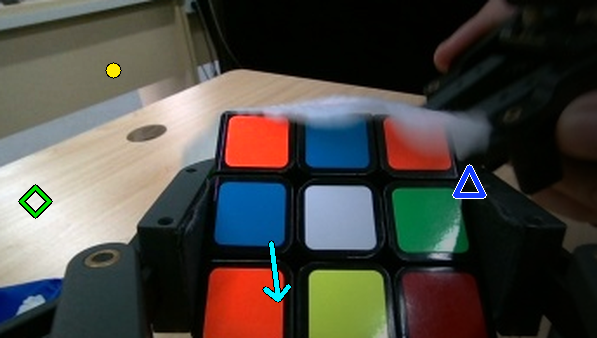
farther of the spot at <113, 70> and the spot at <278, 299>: spot at <113, 70>
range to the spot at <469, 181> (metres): 0.09
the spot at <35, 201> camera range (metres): 0.35
